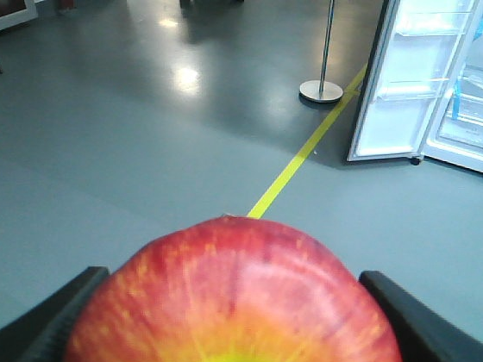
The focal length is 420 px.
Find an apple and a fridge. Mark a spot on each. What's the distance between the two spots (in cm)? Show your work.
Apple: pixel (234, 315), depth ≈ 8.3 cm
Fridge: pixel (437, 94), depth ≈ 188.3 cm
Gap in the image plane ≈ 100.0 cm
Depth gap = 188.3 - 8.3 = 180.0 cm
Distance = √(gap in the image plane² + depth gap²) = √(100.0² + 180.0²) = 205.9 cm
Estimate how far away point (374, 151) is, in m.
2.066
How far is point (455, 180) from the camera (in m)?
2.063
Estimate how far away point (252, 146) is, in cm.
223.4
